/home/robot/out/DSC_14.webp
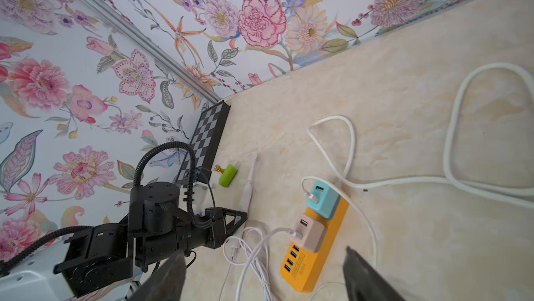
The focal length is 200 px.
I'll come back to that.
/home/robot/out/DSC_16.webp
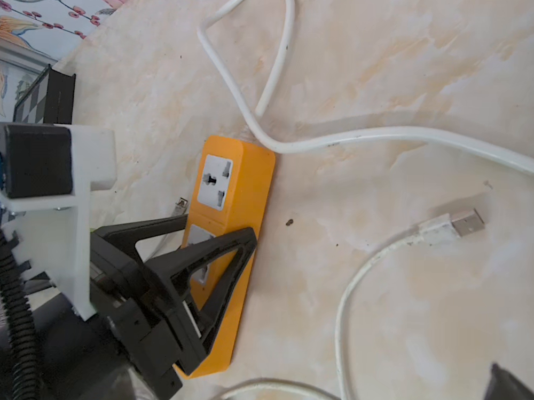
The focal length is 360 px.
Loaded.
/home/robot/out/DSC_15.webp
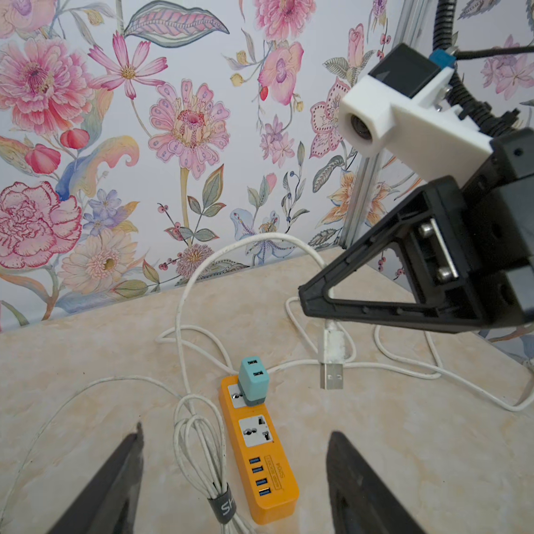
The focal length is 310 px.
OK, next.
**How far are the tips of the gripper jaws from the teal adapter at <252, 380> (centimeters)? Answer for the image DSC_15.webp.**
29.8

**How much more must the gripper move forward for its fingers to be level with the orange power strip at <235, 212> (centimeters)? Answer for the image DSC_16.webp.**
14.4

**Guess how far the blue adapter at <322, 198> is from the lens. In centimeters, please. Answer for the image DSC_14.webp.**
28.7

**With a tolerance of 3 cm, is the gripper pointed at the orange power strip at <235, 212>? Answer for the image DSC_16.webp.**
No

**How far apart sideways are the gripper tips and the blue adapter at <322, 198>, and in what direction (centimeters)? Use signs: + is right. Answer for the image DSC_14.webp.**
+8.3

